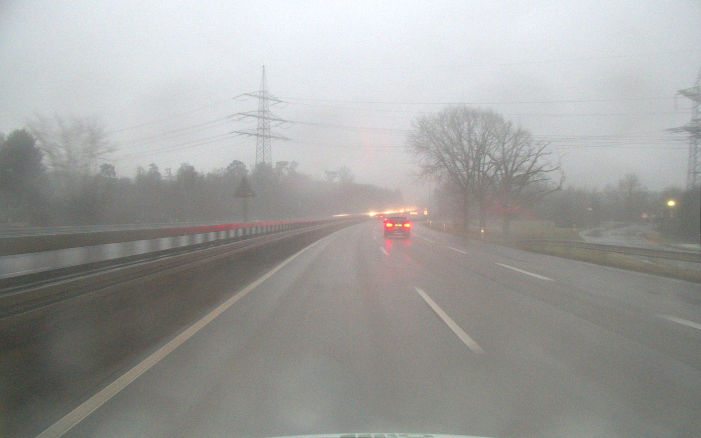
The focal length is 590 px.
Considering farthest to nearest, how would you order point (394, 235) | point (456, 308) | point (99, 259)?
point (394, 235) > point (456, 308) > point (99, 259)

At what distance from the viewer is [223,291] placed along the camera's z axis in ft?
38.3

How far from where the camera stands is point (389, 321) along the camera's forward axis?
28.8 feet

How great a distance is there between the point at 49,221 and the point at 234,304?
3735cm

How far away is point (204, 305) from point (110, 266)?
1589 millimetres

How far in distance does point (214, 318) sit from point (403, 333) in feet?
9.60

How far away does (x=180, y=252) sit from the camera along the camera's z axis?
12.4 m

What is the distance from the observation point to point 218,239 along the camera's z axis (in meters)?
16.2

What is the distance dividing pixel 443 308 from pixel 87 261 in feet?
18.8

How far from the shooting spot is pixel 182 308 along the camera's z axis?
9462mm

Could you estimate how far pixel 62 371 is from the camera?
5.61m

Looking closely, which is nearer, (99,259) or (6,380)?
(6,380)

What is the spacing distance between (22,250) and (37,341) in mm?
1548

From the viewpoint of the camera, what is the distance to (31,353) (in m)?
5.96

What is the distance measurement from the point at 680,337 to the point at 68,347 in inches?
305

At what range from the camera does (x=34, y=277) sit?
7.35 m

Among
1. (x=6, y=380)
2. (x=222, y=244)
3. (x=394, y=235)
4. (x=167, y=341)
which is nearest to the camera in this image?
(x=6, y=380)

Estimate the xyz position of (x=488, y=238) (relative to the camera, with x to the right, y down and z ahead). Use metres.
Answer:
(10.62, 1.78, 47.38)

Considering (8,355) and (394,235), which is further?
(394,235)

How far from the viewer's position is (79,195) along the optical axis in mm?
44503

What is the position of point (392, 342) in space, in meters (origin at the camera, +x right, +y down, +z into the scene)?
(0.46, 1.52, 7.42)

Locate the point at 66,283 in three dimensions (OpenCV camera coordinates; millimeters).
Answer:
(-3262, 728, 6647)

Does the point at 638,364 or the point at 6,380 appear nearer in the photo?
the point at 6,380
